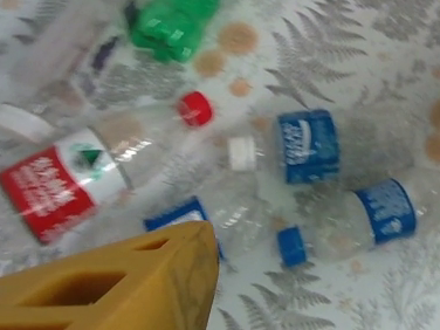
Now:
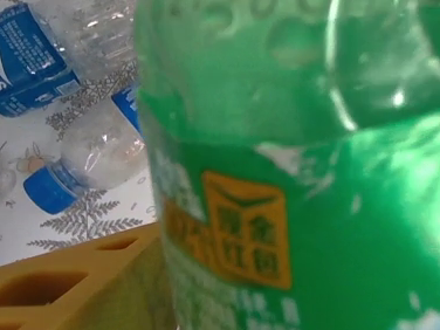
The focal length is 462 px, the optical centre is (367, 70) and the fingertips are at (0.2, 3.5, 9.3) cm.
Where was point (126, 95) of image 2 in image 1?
[368, 194]
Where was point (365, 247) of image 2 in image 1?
out of view
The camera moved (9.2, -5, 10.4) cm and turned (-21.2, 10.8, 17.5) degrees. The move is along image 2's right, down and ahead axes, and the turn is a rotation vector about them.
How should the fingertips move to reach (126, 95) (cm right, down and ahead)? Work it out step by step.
In image 1: (368, 194)
Lens distortion: small
Corrected for the turn = (368, 194) rotated by (21.2, -10.8, -17.5) degrees = (292, 30)
Shift in x = 292 - 126 = 166 px
Pixels from centre = 292 - 367 = -75 px
Depth = (focal length · move right - pixels from centre · move ahead) / shift = (462 · 9.2 - (-75) · 10.4) / 166 = (4250.4 - (-780)) / 166 = 5030.4 / 166 = 30.3 cm
Right of the camera = (x - centre x) · depth / focal length = (126 - 367) · 30.3 / 462 = -15.8 cm
Down from the camera = (y - centre y) · depth / focal length = (95 - 70) · 30.3 / 462 = 1.6 cm
Offset = (right, down, depth) - fingertips = (-15.8, 1.6, 30.3) - (0.2, 3.5, 9.3) = (-16.0, -1.9, 21.0) cm
Between the fingers? no
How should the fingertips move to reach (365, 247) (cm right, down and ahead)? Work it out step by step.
In image 1: out of view, so can't triangulate
Depth ≈ 5.0 cm
Right of the camera = (x - centre x) · depth / focal length = (365 - 367) · 5.0 / 462 = 0.0 cm
Down from the camera = (y - centre y) · depth / focal length = (247 - 70) · 5.0 / 462 = 1.9 cm
Offset = (right, down, depth) - fingertips = (0.0, 1.9, 5.0) - (0.2, 3.5, 9.3) = (-0.2, -1.6, -4.3) cm
Between the fingers? no
